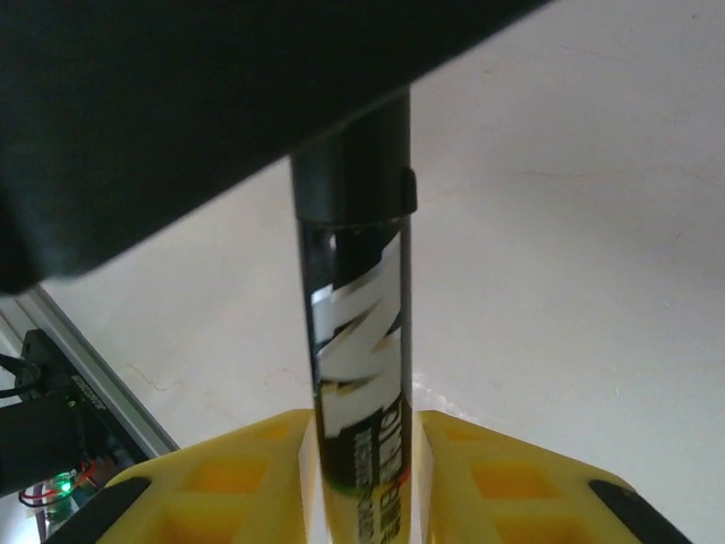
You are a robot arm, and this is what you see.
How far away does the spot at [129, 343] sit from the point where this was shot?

Roughly 32.3 centimeters from the viewpoint.

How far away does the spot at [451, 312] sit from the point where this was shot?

Roughly 19.5 centimeters from the viewpoint.

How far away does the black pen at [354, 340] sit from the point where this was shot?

Roughly 6.5 centimeters from the viewpoint.

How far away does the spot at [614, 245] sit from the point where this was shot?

Roughly 16.1 centimeters from the viewpoint.

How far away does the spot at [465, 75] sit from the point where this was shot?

Roughly 18.7 centimeters from the viewpoint.

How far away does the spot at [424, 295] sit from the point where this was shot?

Roughly 20.1 centimeters from the viewpoint.

